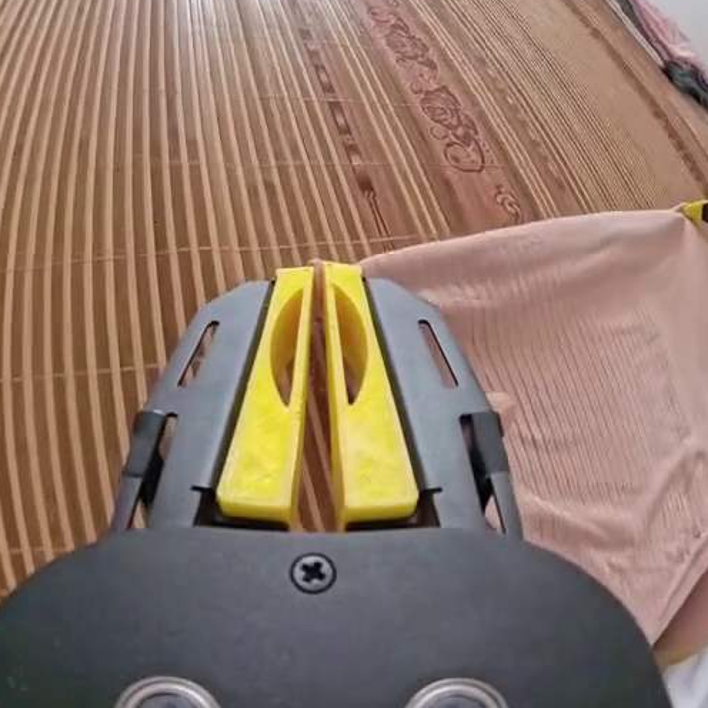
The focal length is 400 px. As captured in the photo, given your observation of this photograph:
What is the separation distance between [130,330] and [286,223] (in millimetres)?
126

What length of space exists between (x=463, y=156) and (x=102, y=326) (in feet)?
1.093

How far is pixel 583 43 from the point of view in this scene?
585 millimetres

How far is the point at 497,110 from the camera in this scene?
38.8 centimetres

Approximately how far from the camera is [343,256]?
27.1 centimetres

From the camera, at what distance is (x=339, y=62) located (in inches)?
12.94

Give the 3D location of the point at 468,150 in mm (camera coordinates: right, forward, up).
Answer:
(115, 348, 190)

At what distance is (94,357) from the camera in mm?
200

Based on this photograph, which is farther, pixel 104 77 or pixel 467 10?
pixel 467 10

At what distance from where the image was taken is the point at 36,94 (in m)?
0.210

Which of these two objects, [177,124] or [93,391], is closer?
[93,391]

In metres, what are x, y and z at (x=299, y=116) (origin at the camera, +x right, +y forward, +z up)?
(-0.043, 0.294, 0.196)

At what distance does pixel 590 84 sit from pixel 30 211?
2.578ft

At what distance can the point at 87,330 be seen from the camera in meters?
0.201

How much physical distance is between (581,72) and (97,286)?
2.543 ft

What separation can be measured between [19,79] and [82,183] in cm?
14.0

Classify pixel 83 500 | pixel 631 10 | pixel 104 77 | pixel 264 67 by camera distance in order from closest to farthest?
pixel 83 500, pixel 104 77, pixel 264 67, pixel 631 10

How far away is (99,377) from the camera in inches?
7.82

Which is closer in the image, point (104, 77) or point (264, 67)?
point (104, 77)

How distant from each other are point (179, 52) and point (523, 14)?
639 mm

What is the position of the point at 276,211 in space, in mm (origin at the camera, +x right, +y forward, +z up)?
(-54, 264, 98)

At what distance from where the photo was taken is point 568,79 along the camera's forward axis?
0.495m

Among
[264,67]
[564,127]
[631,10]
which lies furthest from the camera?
[631,10]
